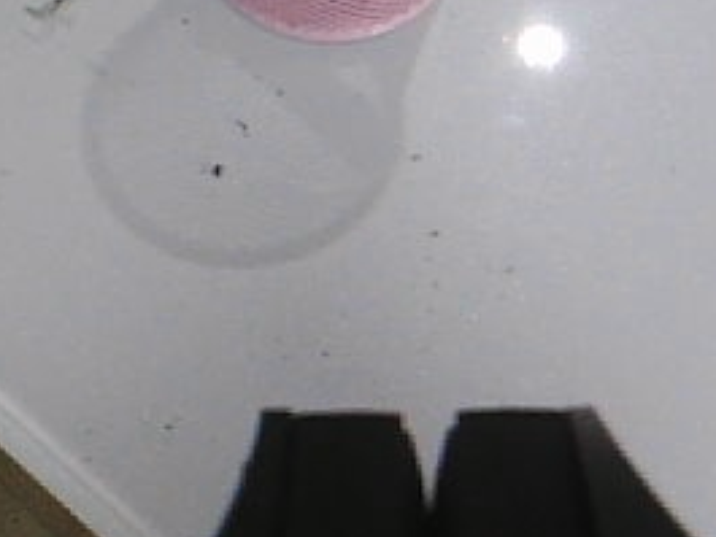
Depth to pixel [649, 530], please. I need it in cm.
9.6 centimetres.

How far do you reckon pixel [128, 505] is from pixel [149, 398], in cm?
The distance is about 2.8 centimetres.

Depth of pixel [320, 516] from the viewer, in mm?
About 101 millimetres from the camera.

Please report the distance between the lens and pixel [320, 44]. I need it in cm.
39.9 centimetres, roughly.

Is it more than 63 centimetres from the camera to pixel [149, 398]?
no

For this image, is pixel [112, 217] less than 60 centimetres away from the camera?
yes

